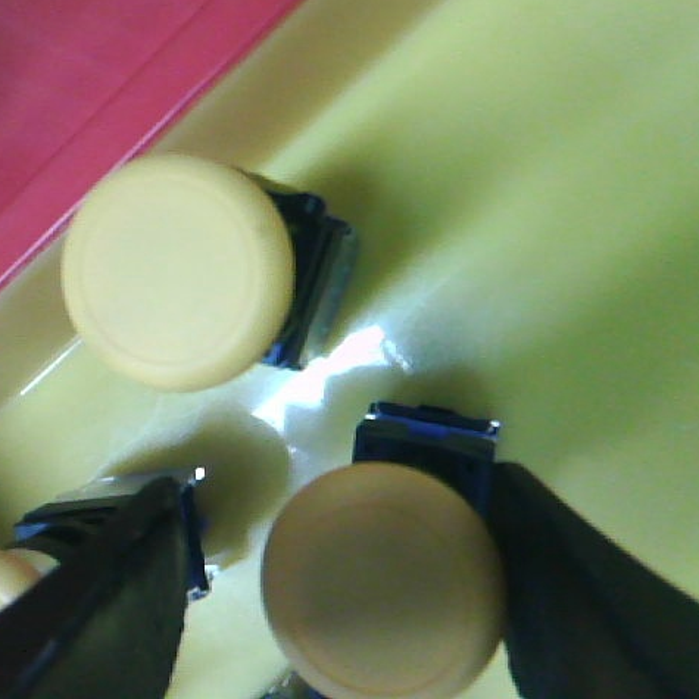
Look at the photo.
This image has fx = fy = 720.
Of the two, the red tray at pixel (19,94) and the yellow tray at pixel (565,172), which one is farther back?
Given the red tray at pixel (19,94) and the yellow tray at pixel (565,172), the farther one from the lens is the red tray.
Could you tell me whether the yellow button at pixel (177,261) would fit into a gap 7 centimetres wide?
yes
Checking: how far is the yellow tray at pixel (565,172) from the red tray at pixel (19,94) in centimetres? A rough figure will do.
In the real scene, the yellow tray at pixel (565,172) and the red tray at pixel (19,94) are separated by 15 centimetres, point to point.
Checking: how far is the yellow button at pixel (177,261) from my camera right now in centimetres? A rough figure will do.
Measured from the camera, the yellow button at pixel (177,261) is 12 centimetres away.
